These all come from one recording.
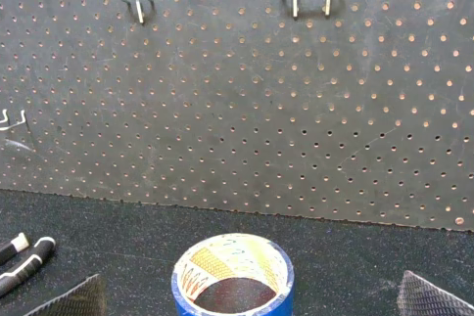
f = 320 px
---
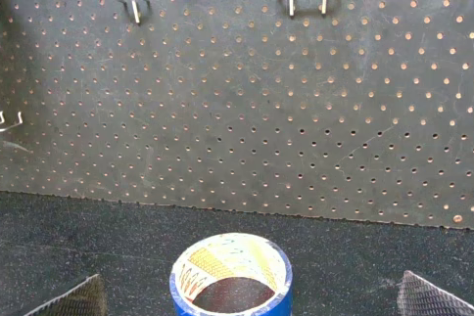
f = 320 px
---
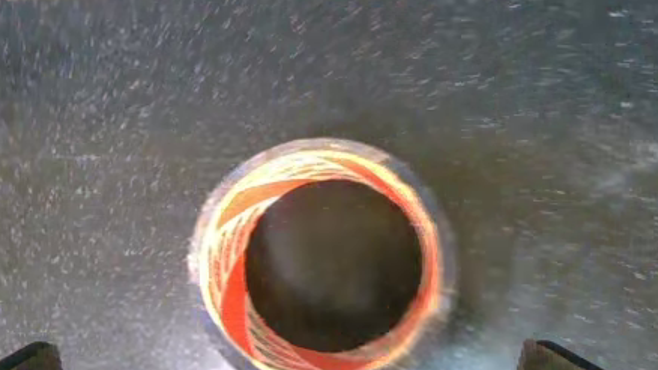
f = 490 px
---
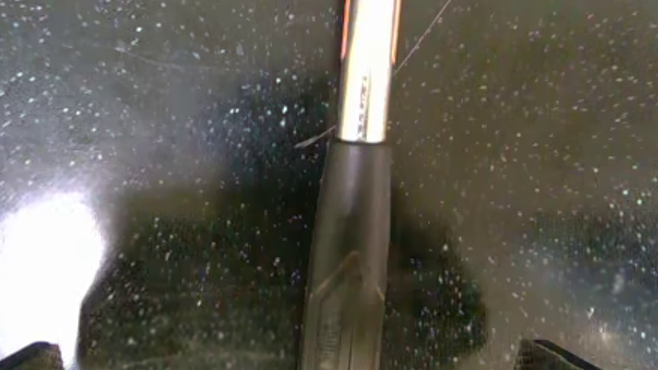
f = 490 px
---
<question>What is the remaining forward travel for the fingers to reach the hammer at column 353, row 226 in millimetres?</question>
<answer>13</answer>
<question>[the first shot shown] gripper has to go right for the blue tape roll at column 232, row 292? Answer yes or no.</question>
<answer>No</answer>
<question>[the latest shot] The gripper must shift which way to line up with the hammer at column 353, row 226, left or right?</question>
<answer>right</answer>
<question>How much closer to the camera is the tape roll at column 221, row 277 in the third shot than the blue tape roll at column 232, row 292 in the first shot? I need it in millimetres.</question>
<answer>99</answer>
